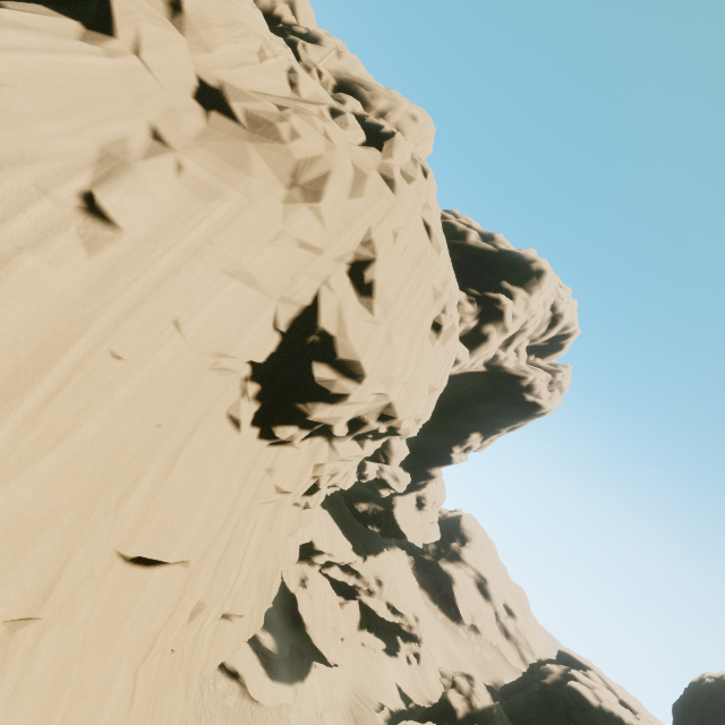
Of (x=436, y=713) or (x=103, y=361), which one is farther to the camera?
(x=436, y=713)

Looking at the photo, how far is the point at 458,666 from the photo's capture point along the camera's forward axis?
6556 centimetres

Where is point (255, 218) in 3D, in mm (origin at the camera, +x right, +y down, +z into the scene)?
(-2372, -3200, 8031)

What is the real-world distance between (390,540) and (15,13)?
74515mm

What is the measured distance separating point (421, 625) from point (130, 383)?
193 feet

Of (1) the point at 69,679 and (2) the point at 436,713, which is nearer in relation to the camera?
(1) the point at 69,679

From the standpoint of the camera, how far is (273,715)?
28.0m

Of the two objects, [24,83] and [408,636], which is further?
[408,636]

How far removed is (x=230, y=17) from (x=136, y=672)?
18145 mm

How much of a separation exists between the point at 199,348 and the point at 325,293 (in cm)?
421

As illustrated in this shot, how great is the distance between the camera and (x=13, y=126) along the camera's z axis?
5.18m

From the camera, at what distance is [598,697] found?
117 ft

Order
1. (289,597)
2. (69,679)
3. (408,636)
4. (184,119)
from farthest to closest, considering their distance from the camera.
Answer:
(408,636) > (289,597) > (184,119) > (69,679)

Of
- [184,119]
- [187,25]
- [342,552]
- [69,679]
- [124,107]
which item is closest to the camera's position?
[69,679]

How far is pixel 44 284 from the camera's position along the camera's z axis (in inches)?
202

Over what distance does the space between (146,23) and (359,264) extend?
782cm

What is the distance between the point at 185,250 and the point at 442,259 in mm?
11233

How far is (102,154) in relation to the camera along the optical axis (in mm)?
6219

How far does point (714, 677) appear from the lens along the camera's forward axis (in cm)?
4569

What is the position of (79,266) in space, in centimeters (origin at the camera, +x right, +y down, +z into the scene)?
(-456, -154, 585)

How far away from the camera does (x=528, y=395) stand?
38938 millimetres

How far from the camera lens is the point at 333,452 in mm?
14180

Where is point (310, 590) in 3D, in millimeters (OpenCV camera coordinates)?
(-5057, 22393, 35562)
